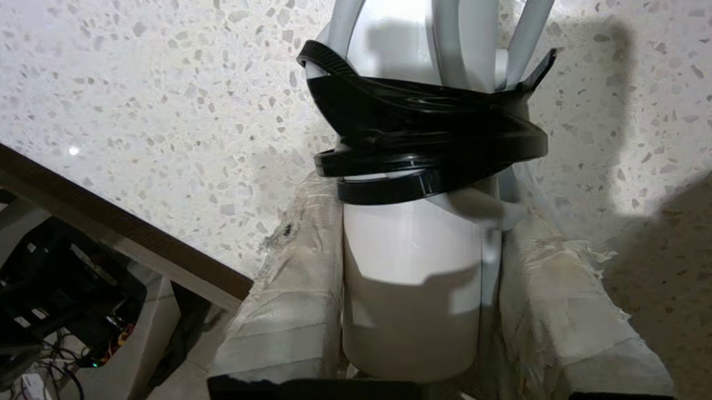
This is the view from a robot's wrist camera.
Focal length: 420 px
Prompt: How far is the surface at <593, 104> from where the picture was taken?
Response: ~13.7 cm

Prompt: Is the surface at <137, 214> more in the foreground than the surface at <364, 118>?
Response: no

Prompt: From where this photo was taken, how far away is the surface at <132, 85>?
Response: ~17.0 cm

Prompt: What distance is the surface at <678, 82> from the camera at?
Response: ~12.9 cm

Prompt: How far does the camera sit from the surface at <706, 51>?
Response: ~12.6 cm

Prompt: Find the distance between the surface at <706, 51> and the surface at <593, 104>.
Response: ~3.6 cm

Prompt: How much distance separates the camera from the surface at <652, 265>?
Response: ~14.6 cm

